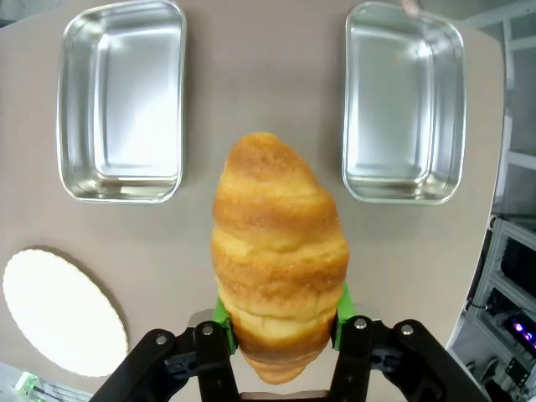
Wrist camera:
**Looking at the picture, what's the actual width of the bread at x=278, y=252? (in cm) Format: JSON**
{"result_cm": 5.1}

